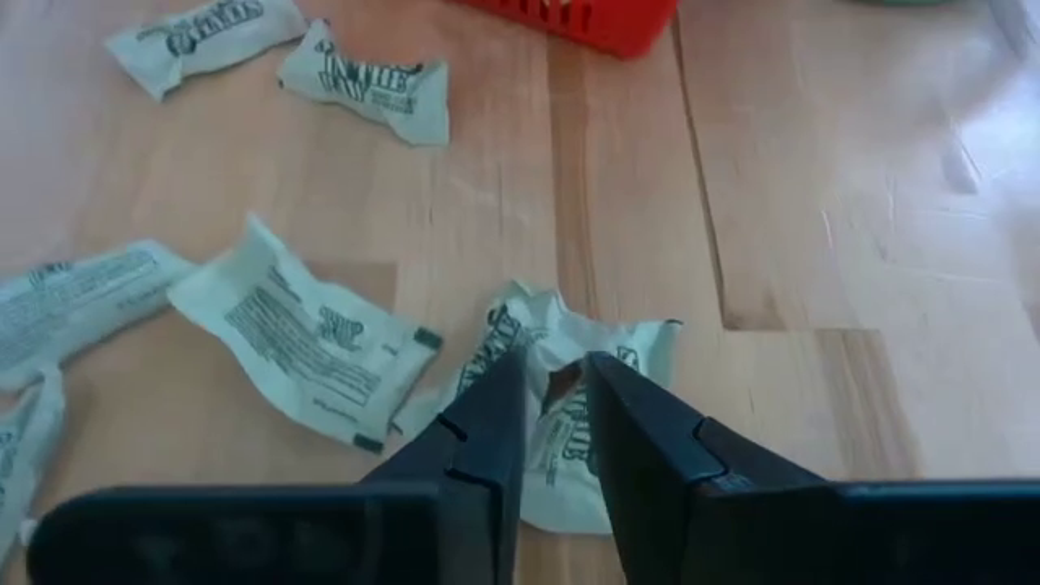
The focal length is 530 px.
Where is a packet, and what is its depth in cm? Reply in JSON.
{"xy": [333, 358], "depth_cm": 12.9}
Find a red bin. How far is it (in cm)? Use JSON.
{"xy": [619, 25], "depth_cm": 16.3}
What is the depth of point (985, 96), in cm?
17.7
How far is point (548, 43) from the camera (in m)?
0.18
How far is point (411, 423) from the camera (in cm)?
12.7
